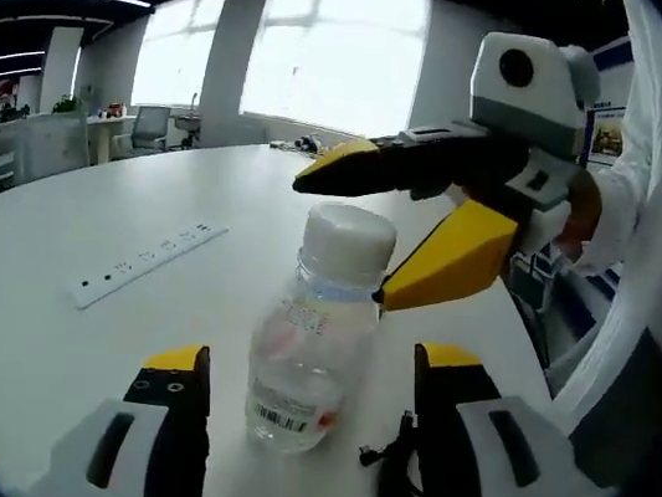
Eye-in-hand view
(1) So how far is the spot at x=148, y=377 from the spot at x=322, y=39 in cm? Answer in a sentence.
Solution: The real-world distance between the spot at x=148, y=377 and the spot at x=322, y=39 is approximately 281.2 centimetres.
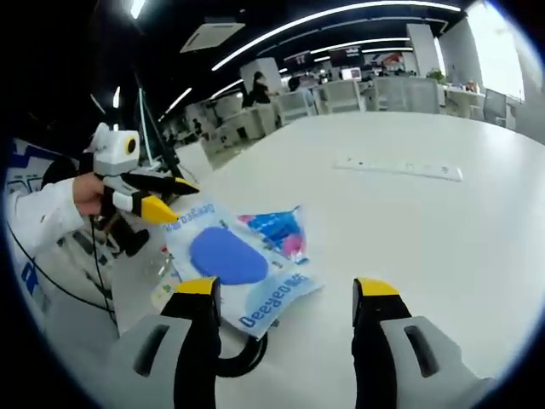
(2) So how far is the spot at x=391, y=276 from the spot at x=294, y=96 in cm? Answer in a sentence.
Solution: The real-world distance between the spot at x=391, y=276 and the spot at x=294, y=96 is approximately 292.9 centimetres.
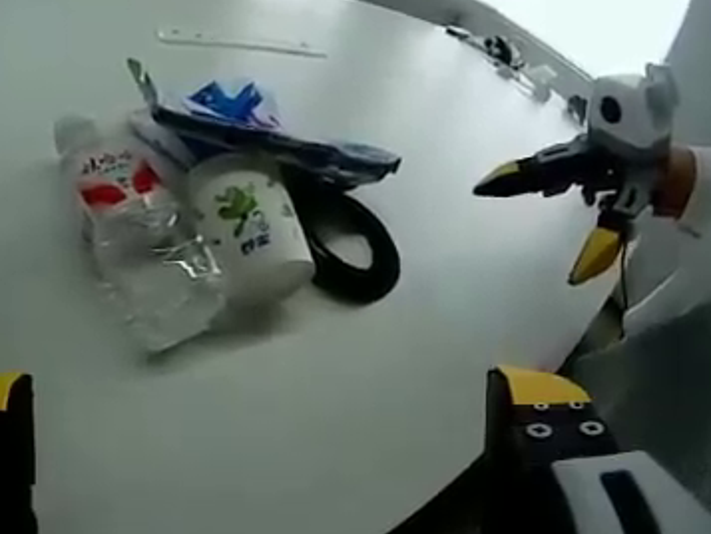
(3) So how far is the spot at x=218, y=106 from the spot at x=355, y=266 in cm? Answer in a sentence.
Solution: The real-world distance between the spot at x=218, y=106 and the spot at x=355, y=266 is approximately 21.1 centimetres.
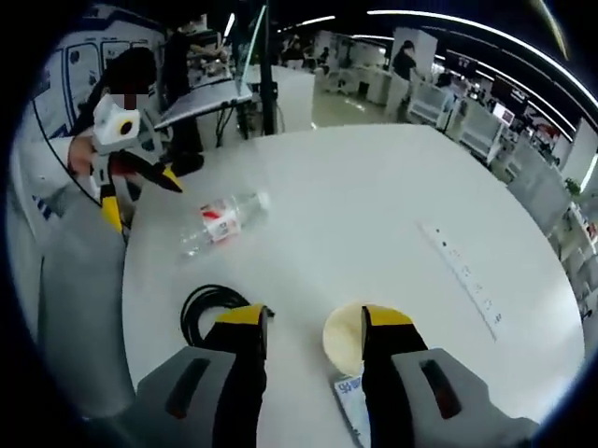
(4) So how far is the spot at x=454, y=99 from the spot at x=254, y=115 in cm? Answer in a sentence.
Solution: The real-world distance between the spot at x=454, y=99 and the spot at x=254, y=115 is approximately 296.6 centimetres.
